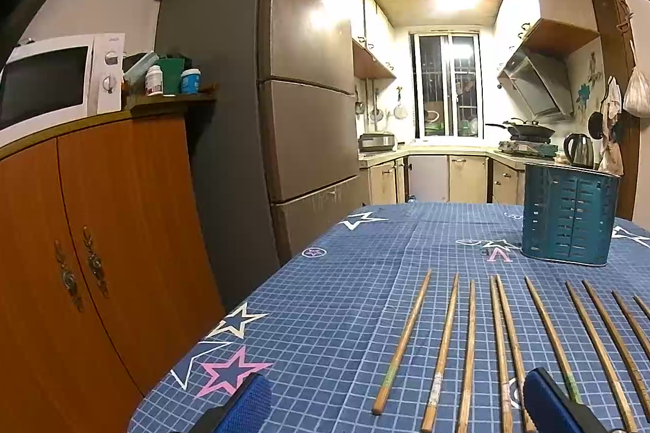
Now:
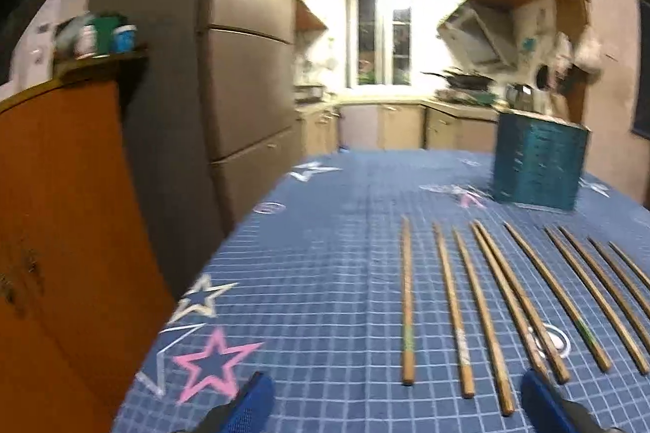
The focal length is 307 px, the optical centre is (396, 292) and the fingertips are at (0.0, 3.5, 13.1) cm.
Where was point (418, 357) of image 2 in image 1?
[394, 392]
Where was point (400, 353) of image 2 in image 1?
[379, 387]
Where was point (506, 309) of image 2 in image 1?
[495, 360]
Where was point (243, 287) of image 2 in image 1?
[272, 317]
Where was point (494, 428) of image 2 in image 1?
out of view
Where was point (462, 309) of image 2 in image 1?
[450, 356]
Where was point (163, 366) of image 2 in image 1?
[192, 369]
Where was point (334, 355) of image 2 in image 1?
[325, 381]
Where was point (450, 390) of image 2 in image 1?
[412, 425]
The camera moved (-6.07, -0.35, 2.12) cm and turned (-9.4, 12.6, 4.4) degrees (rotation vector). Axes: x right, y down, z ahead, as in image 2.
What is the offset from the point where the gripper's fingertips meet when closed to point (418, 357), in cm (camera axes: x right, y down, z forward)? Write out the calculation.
Match in image 1: (394, 392)
Lens distortion: small
Without the rotation = (394, 392) rotated by (9.4, -12.6, -4.4) degrees = (332, 343)
Disparity in x = 332 - 418 = -86 px
Pixels from centre = 332 - 396 = -64 px
Depth = (focal length * move right - pixels from centre * move ahead) / disparity = (307 * (-6.07) - (-64) * 2.12) / (-86) = (-1863.49 - (-135.68)) / (-86) = -1727.81 / (-86) = 20.1 cm
Right of the camera = (x - centre x) * depth / focal length = (418 - 396) * 20.1 / 307 = 1.4 cm
Down from the camera = (y - centre y) * depth / focal length = (357 - 292) * 20.1 / 307 = 4.3 cm
From the fingertips = (right, down, depth) - fingertips = (1.4, 4.3, 20.1) - (0.0, 3.5, 13.1) = (1.4, 0.8, 7.0) cm
Between the fingers? no
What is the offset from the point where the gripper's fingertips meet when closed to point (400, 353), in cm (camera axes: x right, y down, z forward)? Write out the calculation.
Match in image 1: (379, 387)
Lens distortion: small
Without the rotation = (379, 387) rotated by (9.4, -12.6, -4.4) degrees = (317, 340)
Disparity in x = 317 - 400 = -83 px
Pixels from centre = 317 - 396 = -79 px
Depth = (focal length * move right - pixels from centre * move ahead) / disparity = (307 * (-6.07) - (-79) * 2.12) / (-83) = (-1863.49 - (-167.48)) / (-83) = -1696.01 / (-83) = 20.4 cm
Right of the camera = (x - centre x) * depth / focal length = (400 - 396) * 20.4 / 307 = 0.3 cm
Down from the camera = (y - centre y) * depth / focal length = (353 - 292) * 20.4 / 307 = 4.1 cm
From the fingertips = (right, down, depth) - fingertips = (0.3, 4.1, 20.4) - (0.0, 3.5, 13.1) = (0.3, 0.6, 7.3) cm
Between the fingers? no
